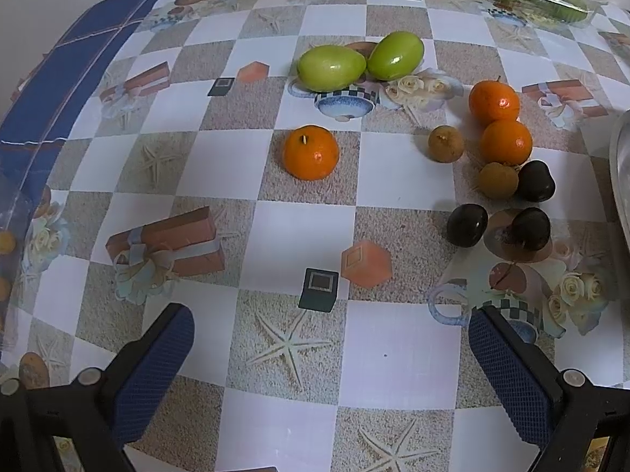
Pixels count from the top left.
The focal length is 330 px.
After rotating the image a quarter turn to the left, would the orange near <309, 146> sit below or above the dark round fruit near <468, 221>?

below

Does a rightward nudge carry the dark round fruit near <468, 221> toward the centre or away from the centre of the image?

away from the centre

